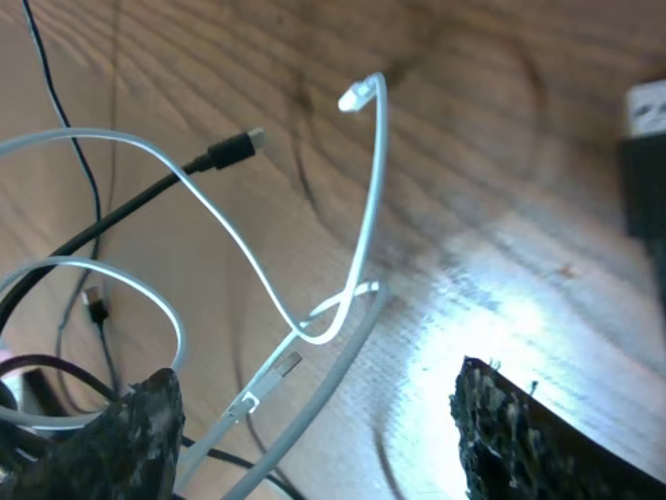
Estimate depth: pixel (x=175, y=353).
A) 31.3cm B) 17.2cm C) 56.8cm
A) 31.3cm

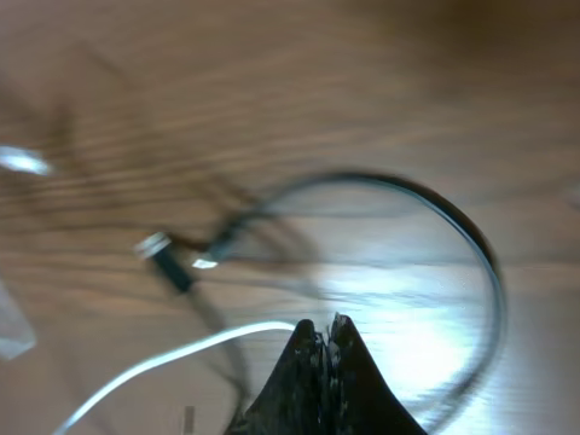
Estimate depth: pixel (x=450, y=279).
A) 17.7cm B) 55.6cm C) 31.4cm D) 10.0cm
A) 17.7cm

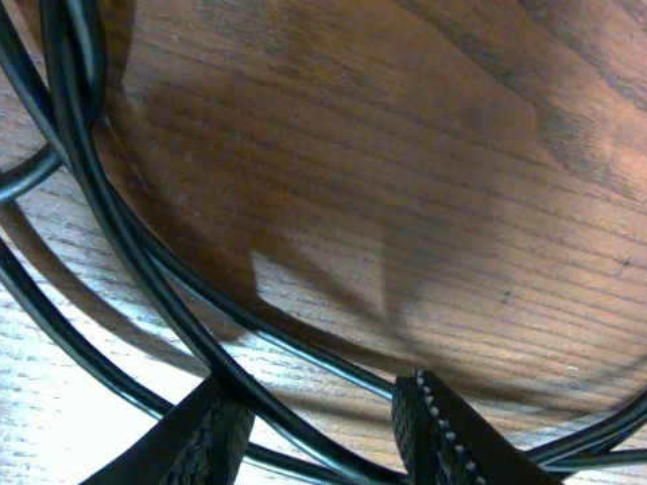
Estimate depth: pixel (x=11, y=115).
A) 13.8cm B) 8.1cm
B) 8.1cm

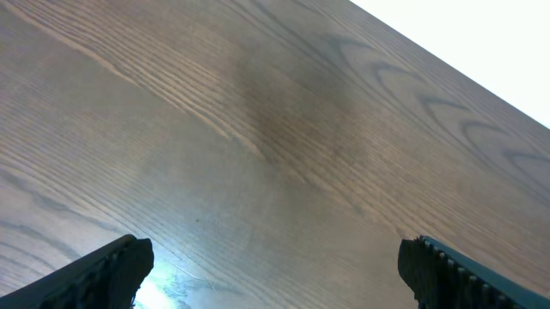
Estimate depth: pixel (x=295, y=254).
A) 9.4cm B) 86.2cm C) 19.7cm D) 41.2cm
D) 41.2cm

